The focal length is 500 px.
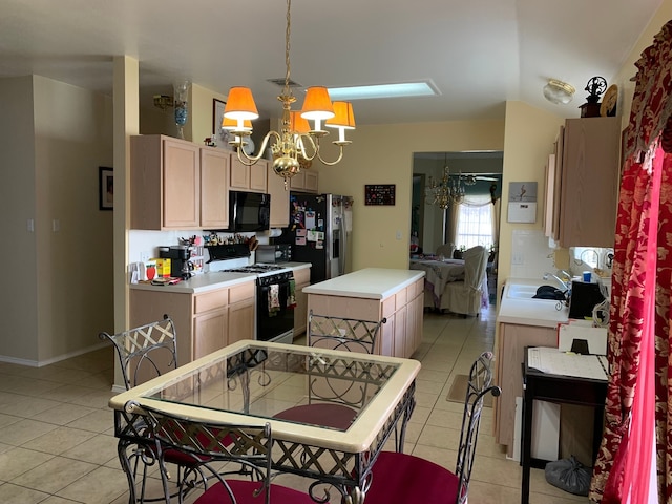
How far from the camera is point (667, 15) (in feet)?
5.98

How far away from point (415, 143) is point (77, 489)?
482 cm

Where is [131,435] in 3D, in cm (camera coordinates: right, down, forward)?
(-71, 63, 173)

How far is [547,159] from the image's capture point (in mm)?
4641

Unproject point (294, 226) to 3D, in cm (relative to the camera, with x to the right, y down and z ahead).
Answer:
(-49, -31, 597)

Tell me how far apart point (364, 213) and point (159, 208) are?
3.01 meters

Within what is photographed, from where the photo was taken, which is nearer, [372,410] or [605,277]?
[372,410]

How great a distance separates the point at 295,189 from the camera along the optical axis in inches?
234

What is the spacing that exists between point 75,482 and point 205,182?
2.49 m

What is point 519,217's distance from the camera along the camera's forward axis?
4789mm

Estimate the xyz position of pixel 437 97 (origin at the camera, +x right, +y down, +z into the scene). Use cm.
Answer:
(95, -145, 470)

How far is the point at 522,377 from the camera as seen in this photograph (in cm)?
283

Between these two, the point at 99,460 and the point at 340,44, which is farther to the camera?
the point at 340,44

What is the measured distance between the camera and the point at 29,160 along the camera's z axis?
14.3 ft

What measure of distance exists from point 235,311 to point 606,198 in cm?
294

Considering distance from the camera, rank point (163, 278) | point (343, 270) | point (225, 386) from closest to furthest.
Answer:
point (225, 386) < point (163, 278) < point (343, 270)

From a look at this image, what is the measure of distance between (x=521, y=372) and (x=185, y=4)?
282cm

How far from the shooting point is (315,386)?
231 cm

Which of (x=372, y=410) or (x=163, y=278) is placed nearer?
(x=372, y=410)

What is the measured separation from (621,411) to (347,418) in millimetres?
1148

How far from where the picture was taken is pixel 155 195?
3.80 meters

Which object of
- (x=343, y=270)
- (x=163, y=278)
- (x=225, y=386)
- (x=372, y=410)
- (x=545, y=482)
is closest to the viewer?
(x=372, y=410)

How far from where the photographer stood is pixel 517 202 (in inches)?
189
